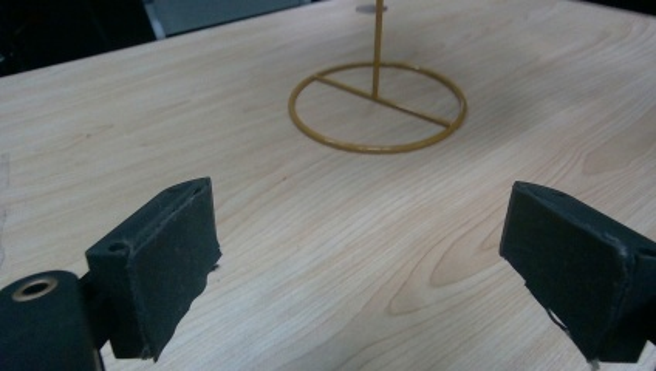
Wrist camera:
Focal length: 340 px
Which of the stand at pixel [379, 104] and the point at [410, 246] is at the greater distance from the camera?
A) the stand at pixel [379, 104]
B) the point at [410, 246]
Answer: A
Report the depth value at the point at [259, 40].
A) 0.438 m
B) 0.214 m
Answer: A
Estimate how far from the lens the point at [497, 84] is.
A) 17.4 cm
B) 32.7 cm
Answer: B
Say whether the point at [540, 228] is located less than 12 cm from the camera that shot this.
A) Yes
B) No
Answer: A
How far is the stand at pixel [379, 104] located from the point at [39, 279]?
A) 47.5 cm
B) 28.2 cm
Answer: B
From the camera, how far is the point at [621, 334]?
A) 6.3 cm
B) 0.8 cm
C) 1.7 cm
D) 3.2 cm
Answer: A
